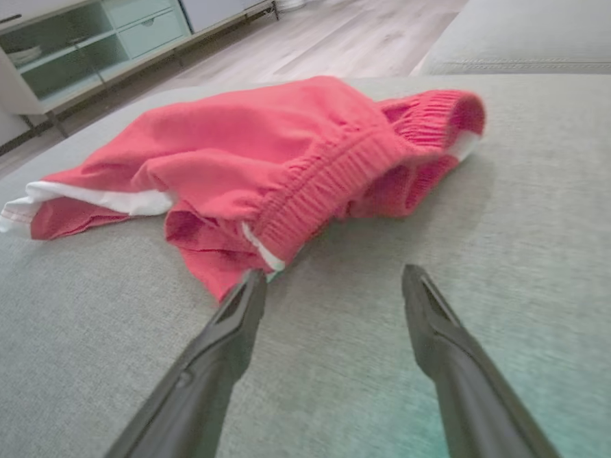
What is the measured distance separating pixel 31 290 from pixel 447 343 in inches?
10.69

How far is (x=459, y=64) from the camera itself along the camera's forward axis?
470 millimetres

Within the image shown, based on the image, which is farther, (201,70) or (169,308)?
(201,70)

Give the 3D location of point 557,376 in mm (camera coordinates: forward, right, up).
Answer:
(106, 87, -51)

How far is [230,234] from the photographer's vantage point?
151 mm

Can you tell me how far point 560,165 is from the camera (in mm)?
176

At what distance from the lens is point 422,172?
0.595 feet

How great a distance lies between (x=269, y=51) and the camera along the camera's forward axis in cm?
215.6

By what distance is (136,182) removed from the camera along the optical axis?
0.22 meters

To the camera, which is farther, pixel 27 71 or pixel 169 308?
pixel 27 71

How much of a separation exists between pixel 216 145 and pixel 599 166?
0.20m

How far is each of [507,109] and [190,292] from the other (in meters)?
0.24

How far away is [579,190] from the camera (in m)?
0.16

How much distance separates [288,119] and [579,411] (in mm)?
150

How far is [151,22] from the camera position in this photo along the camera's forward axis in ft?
6.58

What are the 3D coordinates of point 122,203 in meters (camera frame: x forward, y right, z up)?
(0.241, -0.125, 0.017)

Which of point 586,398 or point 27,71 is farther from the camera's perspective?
point 27,71
